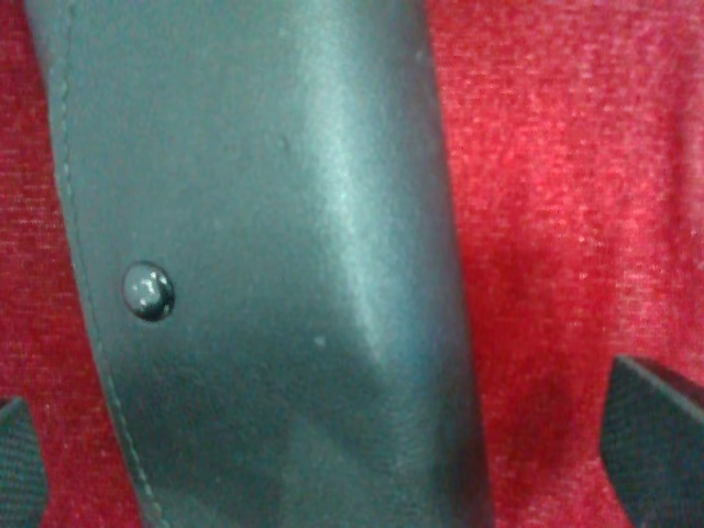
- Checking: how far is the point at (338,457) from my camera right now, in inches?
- 4.1 in
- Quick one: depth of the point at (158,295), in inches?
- 4.2 in
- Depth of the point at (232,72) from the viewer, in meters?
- 0.097 m
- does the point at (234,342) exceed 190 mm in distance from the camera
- no
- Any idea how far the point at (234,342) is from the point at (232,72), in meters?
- 0.040 m
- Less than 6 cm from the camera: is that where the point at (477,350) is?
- no
